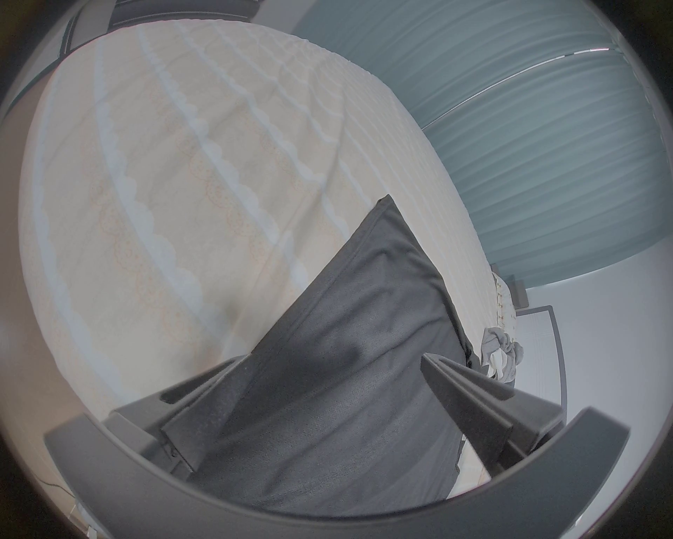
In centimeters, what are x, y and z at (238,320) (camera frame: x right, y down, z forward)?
(-6.7, 3.5, 11.3)

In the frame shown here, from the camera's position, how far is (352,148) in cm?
25.9

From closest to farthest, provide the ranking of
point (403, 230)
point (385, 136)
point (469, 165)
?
point (403, 230) → point (385, 136) → point (469, 165)

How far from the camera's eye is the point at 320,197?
18.7cm

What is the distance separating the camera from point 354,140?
0.895 ft

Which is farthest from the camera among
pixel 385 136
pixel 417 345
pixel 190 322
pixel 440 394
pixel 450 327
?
pixel 385 136

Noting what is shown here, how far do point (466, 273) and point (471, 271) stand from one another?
10.4 cm

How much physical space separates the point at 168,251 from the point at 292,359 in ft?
0.375

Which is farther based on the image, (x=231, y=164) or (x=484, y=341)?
(x=484, y=341)

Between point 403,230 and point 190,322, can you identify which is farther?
point 403,230

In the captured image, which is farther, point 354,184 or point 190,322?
point 354,184

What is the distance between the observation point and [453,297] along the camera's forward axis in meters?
0.383

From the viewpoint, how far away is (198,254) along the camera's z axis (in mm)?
106

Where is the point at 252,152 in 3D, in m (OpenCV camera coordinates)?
(-0.081, -0.114, 0.148)

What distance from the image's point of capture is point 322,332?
14.5cm

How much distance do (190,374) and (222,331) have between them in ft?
0.116

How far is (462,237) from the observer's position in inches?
24.55

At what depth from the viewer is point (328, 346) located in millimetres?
144

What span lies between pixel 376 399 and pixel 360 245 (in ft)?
0.542

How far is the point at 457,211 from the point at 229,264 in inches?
35.42

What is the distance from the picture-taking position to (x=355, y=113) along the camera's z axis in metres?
0.319

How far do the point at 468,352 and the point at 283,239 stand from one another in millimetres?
468

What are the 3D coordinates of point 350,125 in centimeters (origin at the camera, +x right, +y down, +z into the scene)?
(2.6, -26.8, 28.3)
